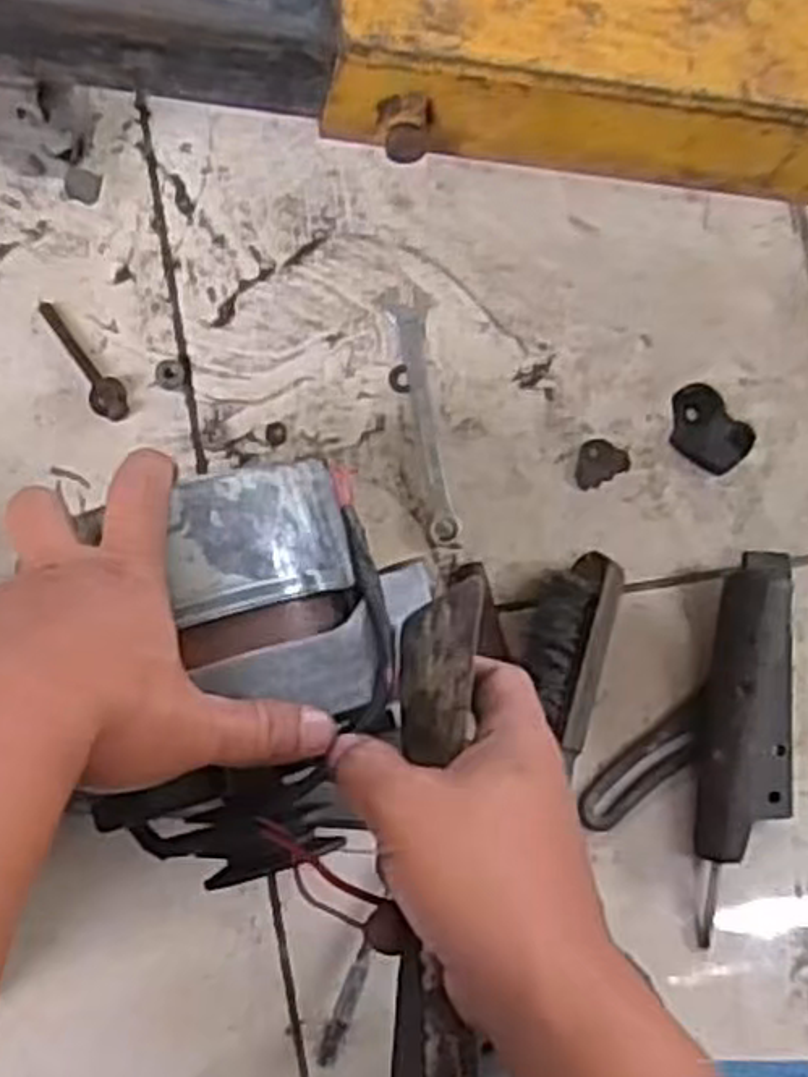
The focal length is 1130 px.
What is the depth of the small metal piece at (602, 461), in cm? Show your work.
Edges: (574, 465), (631, 465)
Real size across the view ≈ 3.5 cm
Apparent size = 631 - 574 = 57 px
Distance from the camera = focal length * real size / apparent size = 1130 * 3.5 / 57 = 69.4 cm
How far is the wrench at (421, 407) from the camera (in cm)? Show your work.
Edges: (401, 290), (440, 556)
Real size across the view ≈ 16.0 cm
Apparent size = sqrt((440 - 401)^2 + (556 - 290)^2) = 269 px
Distance from the camera = focal length * real size / apparent size = 1130 * 16.0 / 269 = 67.2 cm
